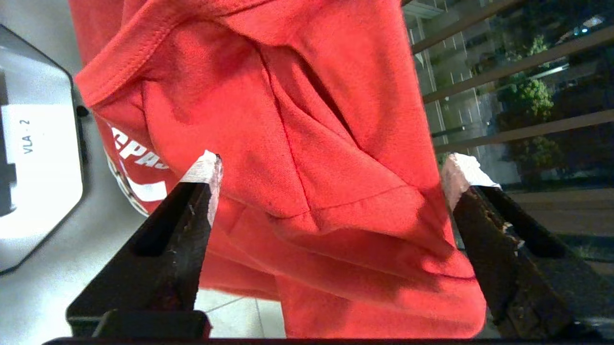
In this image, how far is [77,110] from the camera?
0.642m

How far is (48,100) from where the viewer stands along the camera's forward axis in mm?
586

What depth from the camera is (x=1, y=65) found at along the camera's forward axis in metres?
0.547

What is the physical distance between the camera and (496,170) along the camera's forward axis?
674mm

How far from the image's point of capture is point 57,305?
2.053 feet
